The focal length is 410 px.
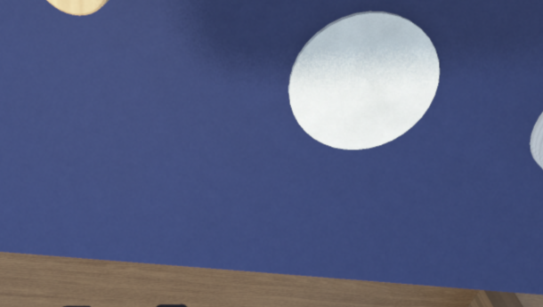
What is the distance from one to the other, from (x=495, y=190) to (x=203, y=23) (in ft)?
0.864

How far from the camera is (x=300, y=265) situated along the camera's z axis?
0.379 m

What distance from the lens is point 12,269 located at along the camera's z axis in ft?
4.697

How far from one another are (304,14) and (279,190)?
13.9 cm

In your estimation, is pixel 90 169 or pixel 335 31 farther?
pixel 90 169

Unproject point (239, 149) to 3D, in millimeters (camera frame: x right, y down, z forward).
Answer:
(-24, -3, 302)

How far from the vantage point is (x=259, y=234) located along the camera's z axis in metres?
0.353

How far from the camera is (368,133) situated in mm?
294

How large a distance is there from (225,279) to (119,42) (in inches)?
54.12

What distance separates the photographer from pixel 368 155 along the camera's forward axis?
0.310 m

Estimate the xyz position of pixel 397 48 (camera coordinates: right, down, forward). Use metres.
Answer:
(0.079, -0.066, 0.258)

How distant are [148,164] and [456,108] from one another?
226 millimetres

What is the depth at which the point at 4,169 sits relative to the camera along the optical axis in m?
0.302

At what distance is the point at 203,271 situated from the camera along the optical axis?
1484 mm

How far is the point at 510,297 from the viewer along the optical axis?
1.578 metres

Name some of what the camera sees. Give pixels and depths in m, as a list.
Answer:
- coaster (363, 80): 0.270 m
